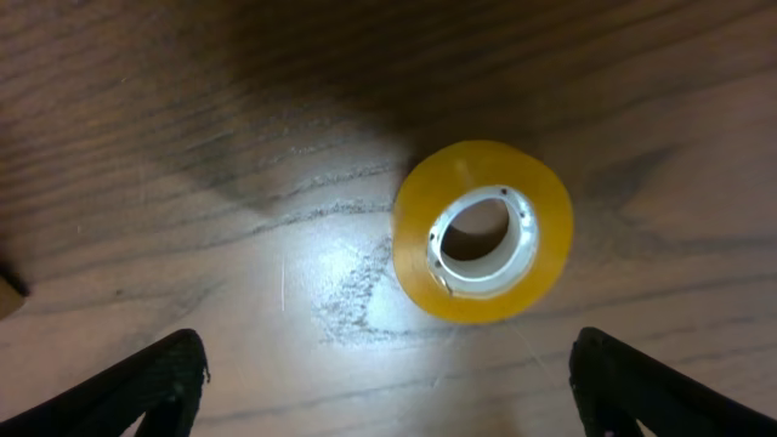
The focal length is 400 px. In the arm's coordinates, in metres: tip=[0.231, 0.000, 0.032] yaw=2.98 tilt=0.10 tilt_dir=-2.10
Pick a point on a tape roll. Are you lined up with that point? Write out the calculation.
Tape roll: at (478, 290)
Where the gripper would land: (380, 270)
Offset right in the picture: about 0.031 m
Offset up in the picture: about 0.002 m
Picture right, in the arm's axes = (cos(yaw), sin(yaw)) = (cos(2.98), sin(2.98)) = (-0.987, 0.161)
Picture up, in the arm's axes = (-sin(yaw), cos(yaw)) = (-0.161, -0.987)
Move = offset right * picture right + offset up * picture up = 0.031 * (-0.987, 0.161) + 0.002 * (-0.161, -0.987) = (-0.031, 0.003) m
New position = tip + move = (0.231, 0.000) + (-0.031, 0.003) = (0.200, 0.003) m
Distance to move = sqrt((-0.031)^2 + 0.003^2) = 0.031 m
Lined up (within 0.02 m)? 0.031 >= 0.02, so no
